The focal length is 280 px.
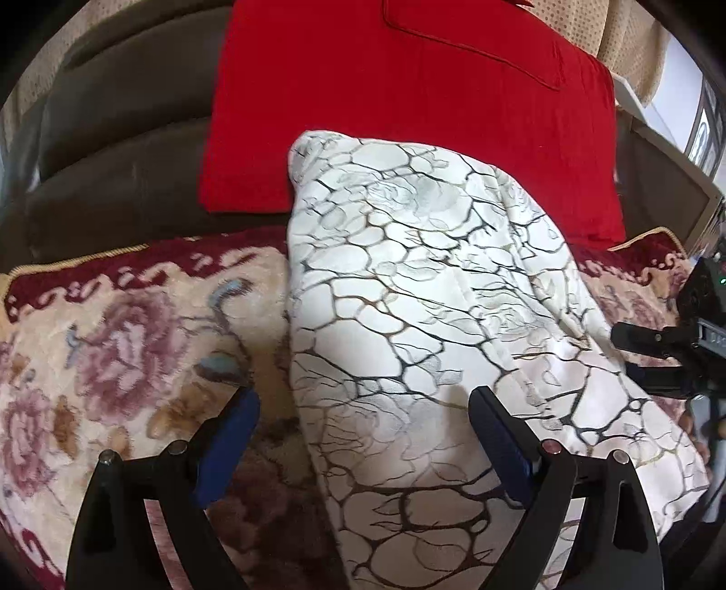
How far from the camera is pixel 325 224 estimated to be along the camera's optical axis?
0.181 m

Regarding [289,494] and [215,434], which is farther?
[289,494]

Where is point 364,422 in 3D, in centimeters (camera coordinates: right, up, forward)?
(0.1, -4.5, 10.9)

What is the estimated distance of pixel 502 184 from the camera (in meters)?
0.184

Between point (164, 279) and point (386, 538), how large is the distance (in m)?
0.284

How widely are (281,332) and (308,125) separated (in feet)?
0.862

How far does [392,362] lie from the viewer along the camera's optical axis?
0.124m

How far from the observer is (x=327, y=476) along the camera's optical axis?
101mm

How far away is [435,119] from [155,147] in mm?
393

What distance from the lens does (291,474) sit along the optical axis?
13.5 cm

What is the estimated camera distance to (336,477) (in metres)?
0.099

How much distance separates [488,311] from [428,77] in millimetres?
376

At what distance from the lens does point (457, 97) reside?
0.310 m

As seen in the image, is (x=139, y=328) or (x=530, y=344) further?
(x=139, y=328)

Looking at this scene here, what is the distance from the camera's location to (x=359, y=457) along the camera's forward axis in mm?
101

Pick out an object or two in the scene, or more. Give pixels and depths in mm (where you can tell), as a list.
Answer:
- white garment (409,291): 150 mm
- red cushion cover (409,91): 298 mm
- floral blanket (118,336)

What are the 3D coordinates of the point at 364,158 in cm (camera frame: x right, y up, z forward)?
(0.2, 12.3, 19.7)
